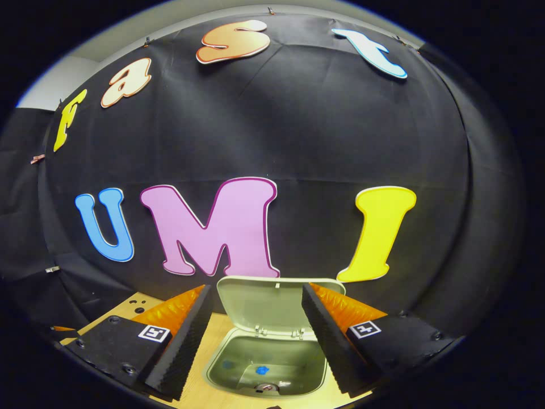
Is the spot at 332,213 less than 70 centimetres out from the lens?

yes

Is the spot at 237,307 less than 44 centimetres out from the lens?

yes

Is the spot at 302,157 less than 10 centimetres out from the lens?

no

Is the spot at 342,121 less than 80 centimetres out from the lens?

yes

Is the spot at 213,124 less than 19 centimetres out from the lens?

no

